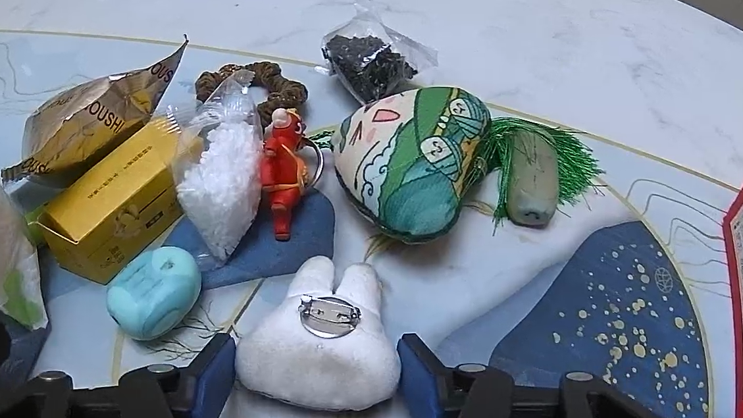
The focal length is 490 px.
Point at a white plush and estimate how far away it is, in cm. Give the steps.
Pixel: (296, 365)
Opposite edges: (258, 323), (392, 344)
Span in pixels = √((392 - 258)² + (344 - 323)²) = 136 px
Actual span ≈ 4.4 cm
Depth = focal length × actual span / span in pixels = 490 × 4.4 / 136 = 15.9 cm
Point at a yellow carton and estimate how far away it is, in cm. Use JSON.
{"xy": [121, 205], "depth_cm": 18.6}
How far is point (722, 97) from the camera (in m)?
0.266
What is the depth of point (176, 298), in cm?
17.3
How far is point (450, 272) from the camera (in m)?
0.194
